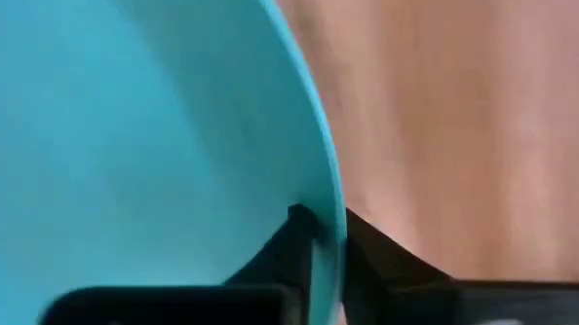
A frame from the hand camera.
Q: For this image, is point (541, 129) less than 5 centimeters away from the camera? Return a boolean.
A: False
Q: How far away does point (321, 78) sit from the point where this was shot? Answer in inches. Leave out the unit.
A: 3.8
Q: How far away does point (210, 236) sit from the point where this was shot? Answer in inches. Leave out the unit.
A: 4.9
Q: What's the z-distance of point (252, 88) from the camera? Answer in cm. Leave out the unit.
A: 9.8
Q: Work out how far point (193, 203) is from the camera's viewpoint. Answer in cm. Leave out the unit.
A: 12.0
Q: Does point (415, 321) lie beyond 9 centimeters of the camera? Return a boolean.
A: False
